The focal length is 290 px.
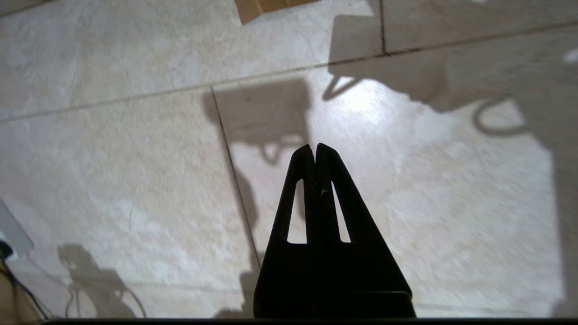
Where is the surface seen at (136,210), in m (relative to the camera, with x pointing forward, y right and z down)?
(0.471, -0.251, 0.076)

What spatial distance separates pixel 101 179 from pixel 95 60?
18.8cm

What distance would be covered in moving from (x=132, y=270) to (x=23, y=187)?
24.7 centimetres

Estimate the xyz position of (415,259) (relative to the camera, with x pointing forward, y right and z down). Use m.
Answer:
(0.372, 0.160, 0.123)

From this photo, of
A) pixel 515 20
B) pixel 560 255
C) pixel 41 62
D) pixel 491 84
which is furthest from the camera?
pixel 41 62

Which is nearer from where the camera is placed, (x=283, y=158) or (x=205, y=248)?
(x=283, y=158)

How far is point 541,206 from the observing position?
305mm

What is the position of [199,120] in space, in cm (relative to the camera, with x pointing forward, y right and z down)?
(37.3, -11.7, -5.4)

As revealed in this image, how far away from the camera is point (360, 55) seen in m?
0.29

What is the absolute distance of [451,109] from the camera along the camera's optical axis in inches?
11.45

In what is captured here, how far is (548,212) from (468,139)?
118mm

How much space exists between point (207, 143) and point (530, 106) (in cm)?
35.5

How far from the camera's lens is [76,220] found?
1.718 ft

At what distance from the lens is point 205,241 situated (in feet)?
1.50

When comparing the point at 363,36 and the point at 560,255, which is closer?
the point at 363,36

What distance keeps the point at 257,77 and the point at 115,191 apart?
0.31 metres

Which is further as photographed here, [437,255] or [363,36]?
[437,255]

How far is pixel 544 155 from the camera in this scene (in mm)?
285

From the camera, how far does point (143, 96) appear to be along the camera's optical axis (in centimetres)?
38.1

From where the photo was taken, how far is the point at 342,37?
0.953 feet

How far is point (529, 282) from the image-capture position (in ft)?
1.13

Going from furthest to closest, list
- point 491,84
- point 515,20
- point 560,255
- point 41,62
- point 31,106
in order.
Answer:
point 31,106, point 41,62, point 560,255, point 491,84, point 515,20

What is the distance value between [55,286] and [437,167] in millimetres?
797
